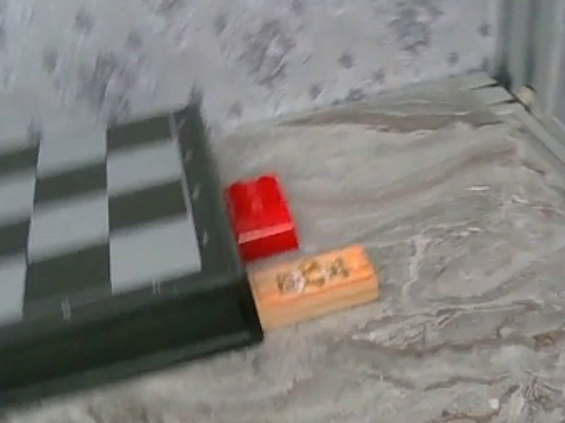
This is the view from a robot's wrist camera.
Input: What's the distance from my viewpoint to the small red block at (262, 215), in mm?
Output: The camera is 357 mm from the small red block at (262, 215).
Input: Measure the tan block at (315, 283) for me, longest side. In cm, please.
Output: It measures roughly 6.0 cm.
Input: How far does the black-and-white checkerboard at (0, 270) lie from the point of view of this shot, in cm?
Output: Approximately 30.7 cm.
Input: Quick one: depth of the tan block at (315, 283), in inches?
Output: I'd estimate 12.7 in.
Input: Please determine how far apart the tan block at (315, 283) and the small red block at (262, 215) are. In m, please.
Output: About 0.061 m.
